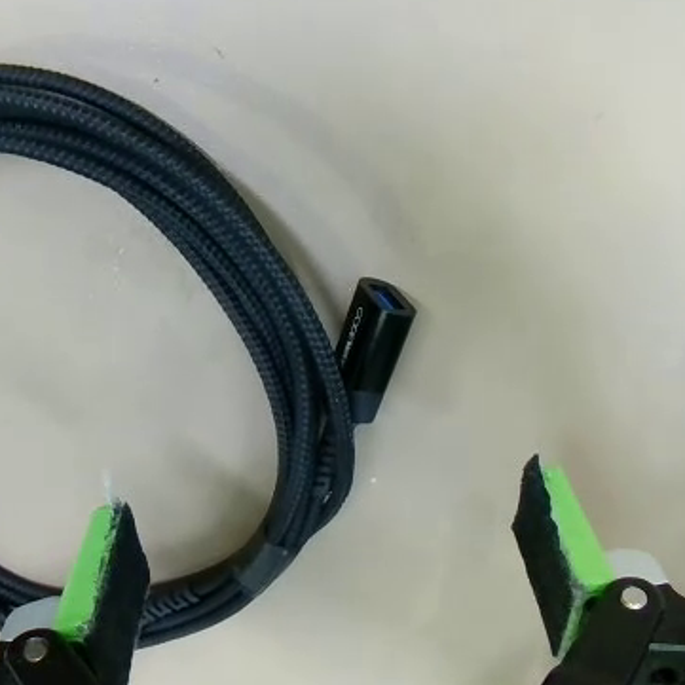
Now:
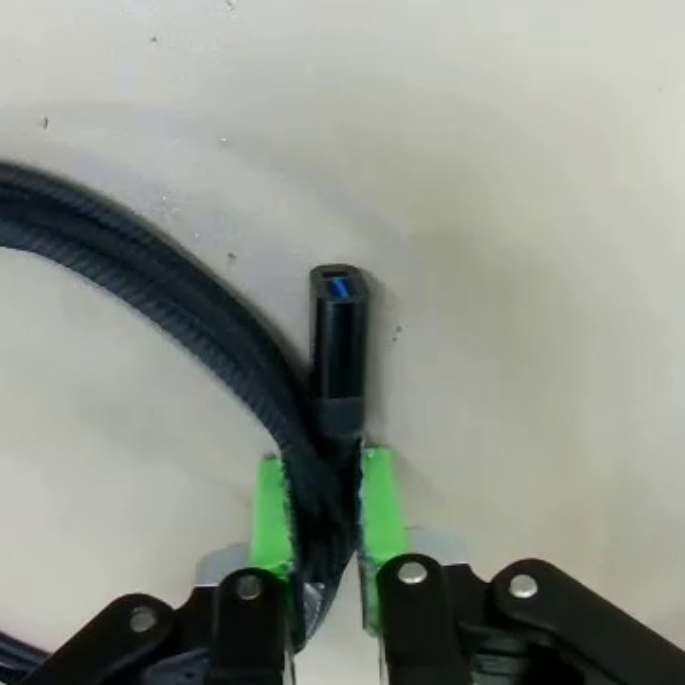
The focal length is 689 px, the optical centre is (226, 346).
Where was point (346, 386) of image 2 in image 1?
moved
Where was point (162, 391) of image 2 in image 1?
[179, 370]
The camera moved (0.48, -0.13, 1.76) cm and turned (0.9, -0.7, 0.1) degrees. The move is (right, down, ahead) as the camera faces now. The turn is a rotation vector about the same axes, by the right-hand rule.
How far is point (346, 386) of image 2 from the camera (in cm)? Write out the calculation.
In image 1: it moved, so can't triangulate
Depth by eye: about 13.6 cm
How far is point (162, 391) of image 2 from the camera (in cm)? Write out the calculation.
In image 1: (179, 370)
Lens distortion: small
Without the rotation = (179, 370) rotated by (-0.9, 0.7, -0.1) degrees = (187, 381)
Disparity in x = 187 - 162 = 25 px
Pixels from centre = 187 - 226 = -39 px
Depth = (focal length * move right - pixels from centre * move ahead) / disparity = (689 * 0.48 - (-39) * 1.76) / 25 = (330.72 - (-68.64)) / 25 = 399.36 / 25 = 16.0 cm
